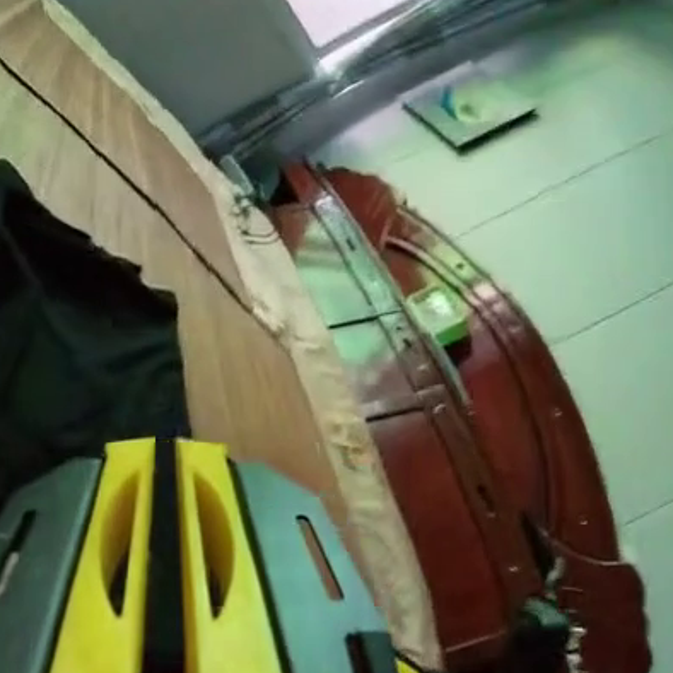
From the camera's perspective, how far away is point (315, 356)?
4.131ft

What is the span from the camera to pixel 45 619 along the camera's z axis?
0.056 m

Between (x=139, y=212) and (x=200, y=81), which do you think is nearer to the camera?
(x=139, y=212)

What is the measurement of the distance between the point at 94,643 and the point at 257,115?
2451 mm

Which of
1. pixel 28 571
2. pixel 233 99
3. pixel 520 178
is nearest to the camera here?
pixel 28 571

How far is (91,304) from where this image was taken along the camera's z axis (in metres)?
0.385

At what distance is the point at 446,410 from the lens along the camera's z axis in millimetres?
1268

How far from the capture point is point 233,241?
1.282 metres

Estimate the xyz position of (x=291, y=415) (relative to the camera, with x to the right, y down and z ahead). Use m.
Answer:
(-0.083, 0.146, 0.900)

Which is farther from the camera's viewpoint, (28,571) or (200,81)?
(200,81)

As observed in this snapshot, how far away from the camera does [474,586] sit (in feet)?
3.148

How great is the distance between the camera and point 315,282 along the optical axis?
1.588 meters

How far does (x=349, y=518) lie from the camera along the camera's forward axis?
0.896 m

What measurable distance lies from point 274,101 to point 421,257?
110.3 centimetres

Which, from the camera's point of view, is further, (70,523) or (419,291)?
(419,291)

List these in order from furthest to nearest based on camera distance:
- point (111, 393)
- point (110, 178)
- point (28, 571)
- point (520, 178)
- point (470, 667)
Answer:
point (520, 178) → point (470, 667) → point (110, 178) → point (111, 393) → point (28, 571)

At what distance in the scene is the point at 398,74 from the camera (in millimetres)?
2338

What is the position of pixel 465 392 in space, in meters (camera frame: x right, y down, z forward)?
(0.363, 0.140, 1.365)

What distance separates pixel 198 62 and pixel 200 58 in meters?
0.018

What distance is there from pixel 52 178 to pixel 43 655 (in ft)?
1.845

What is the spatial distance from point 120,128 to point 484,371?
113.6 cm

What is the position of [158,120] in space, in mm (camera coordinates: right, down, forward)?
(-470, -657, 1314)

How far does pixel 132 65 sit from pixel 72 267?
1967 millimetres
